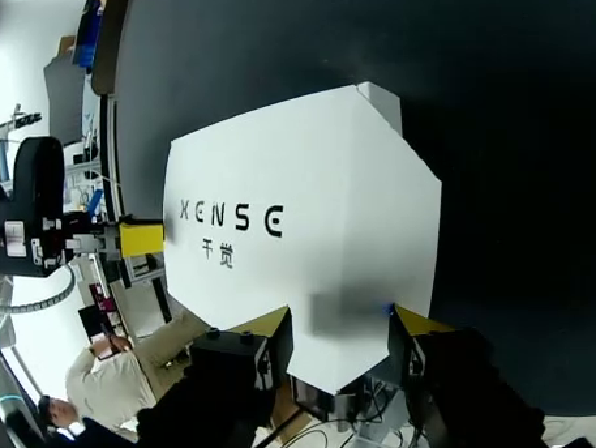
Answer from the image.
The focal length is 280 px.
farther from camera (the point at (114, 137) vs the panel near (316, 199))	point at (114, 137)
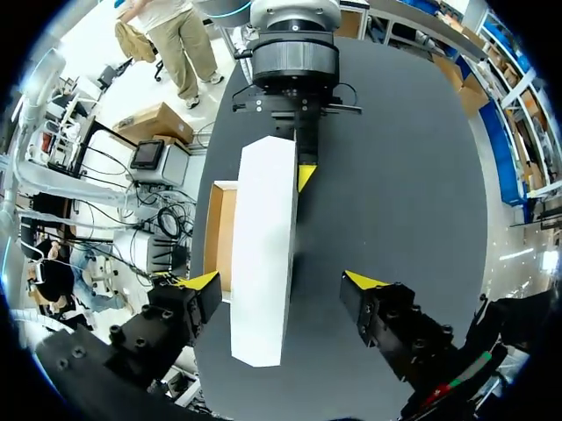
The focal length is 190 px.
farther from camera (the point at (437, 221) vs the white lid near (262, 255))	point at (437, 221)
